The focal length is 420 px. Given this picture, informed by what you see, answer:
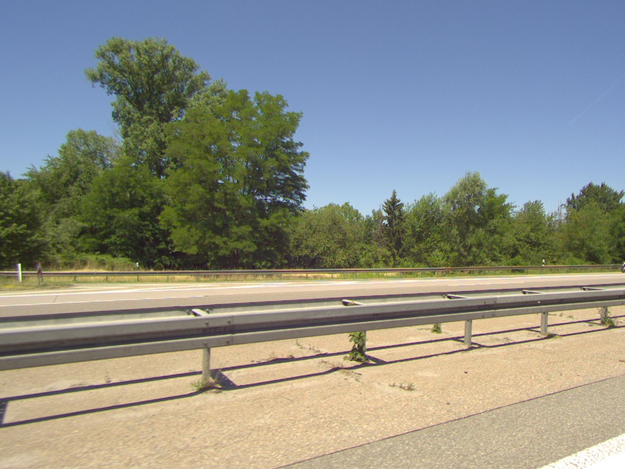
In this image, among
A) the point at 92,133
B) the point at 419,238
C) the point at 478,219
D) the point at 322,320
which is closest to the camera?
the point at 322,320

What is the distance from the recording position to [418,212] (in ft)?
135

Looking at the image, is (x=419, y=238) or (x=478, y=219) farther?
(x=478, y=219)

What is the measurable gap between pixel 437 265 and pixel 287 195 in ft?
59.5

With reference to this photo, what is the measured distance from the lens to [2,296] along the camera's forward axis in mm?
13971

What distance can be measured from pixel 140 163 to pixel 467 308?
2263 inches

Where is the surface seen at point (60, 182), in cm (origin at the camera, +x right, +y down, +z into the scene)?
(-3249, -638, 5582)

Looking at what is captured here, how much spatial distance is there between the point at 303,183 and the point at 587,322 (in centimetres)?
3789

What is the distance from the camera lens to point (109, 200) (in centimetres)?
5247

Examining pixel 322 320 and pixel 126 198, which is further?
pixel 126 198

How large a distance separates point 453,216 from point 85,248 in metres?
43.6

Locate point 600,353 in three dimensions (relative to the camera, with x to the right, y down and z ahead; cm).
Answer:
(405, 161, 583)

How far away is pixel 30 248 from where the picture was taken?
35.3m

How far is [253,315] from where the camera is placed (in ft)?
14.1

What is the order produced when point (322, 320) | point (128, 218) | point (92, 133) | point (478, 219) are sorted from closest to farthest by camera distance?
point (322, 320) → point (478, 219) → point (128, 218) → point (92, 133)

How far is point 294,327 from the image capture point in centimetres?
456

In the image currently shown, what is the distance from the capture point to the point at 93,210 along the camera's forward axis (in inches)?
2126

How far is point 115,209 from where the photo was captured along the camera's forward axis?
51.9 metres

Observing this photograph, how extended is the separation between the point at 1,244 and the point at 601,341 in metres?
38.8

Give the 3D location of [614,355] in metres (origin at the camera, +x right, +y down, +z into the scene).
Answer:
(4.15, 1.60, 5.69)

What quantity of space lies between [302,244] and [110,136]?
36148mm

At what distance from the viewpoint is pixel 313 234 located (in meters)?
72.3
